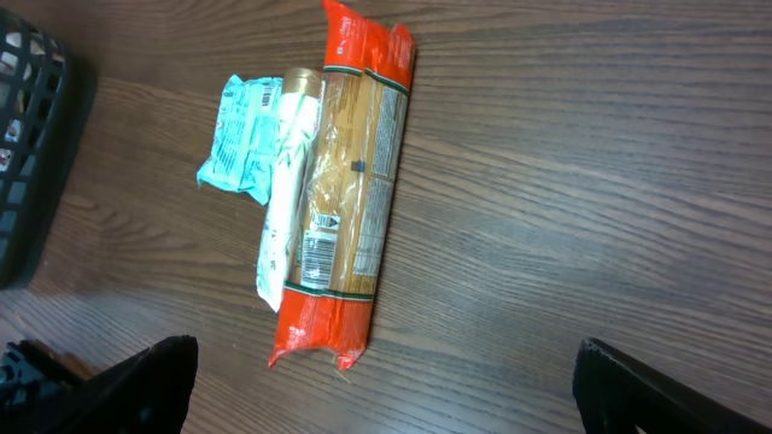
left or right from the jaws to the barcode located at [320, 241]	Left
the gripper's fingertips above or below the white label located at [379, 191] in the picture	Below
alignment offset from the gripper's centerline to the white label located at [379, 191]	Left 0.4 centimeters; down 4.8 centimeters
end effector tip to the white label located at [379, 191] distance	24.2 centimeters
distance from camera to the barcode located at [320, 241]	31.0 centimeters
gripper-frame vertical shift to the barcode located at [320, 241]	Down 7.6 centimeters
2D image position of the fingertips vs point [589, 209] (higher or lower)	Lower
